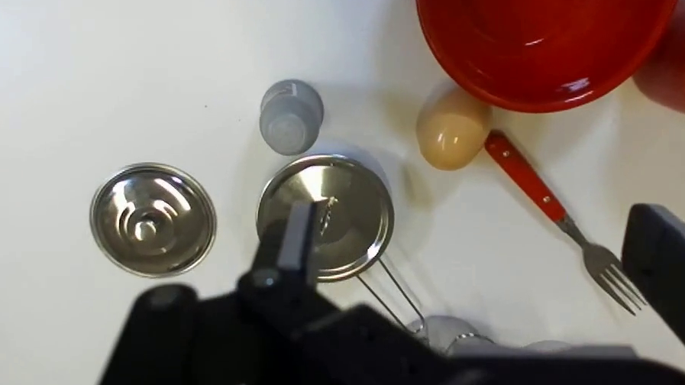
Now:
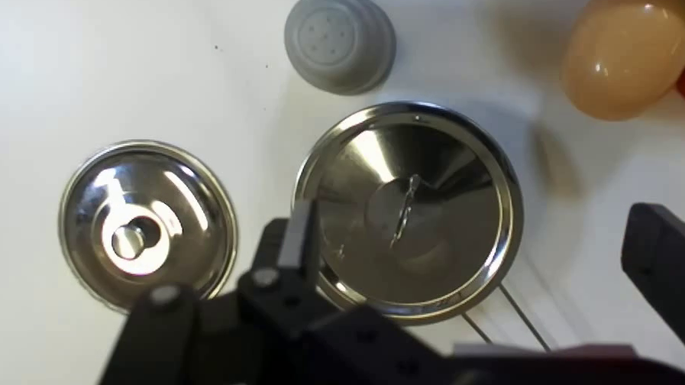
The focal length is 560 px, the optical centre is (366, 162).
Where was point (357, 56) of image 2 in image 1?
[303, 143]
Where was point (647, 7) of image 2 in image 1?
[463, 115]
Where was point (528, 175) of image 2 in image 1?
[400, 193]
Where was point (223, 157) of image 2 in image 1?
[208, 176]
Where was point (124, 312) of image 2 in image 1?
[136, 274]
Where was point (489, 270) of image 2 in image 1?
[373, 249]
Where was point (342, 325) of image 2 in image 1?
on the gripper
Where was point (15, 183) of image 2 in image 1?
[58, 188]
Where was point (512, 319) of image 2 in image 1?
[384, 277]
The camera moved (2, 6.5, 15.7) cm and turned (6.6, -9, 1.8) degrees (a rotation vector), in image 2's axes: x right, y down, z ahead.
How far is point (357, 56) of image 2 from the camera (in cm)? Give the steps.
In image 1: (303, 143)
Lens distortion: small
Corrected for the turn = (303, 143) rotated by (-6.6, 9, -1.8) degrees = (392, 208)
Shift in y = 208 − 56 = 152 px
Pixels from centre = 208 − 162 = 46 px
Depth = (focal length × move down − pixels from centre × move ahead) ÷ shift = (560 × 6.5 − 46 × 15.7) ÷ 152 = (3640 − 722.2) ÷ 152 = 2917.8 ÷ 152 = 19.2 cm
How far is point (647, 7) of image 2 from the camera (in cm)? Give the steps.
In image 1: (463, 115)
Lens distortion: small
Corrected for the turn = (463, 115) rotated by (-6.6, 9, -1.8) degrees = (556, 175)
Shift in y = 175 − 7 = 168 px
Pixels from centre = 175 − 162 = 13 px
Depth = (focal length × move down − pixels from centre × move ahead) ÷ shift = (560 × 6.5 − 13 × 15.7) ÷ 168 = (3640 − 204.1) ÷ 168 = 3435.9 ÷ 168 = 20.5 cm
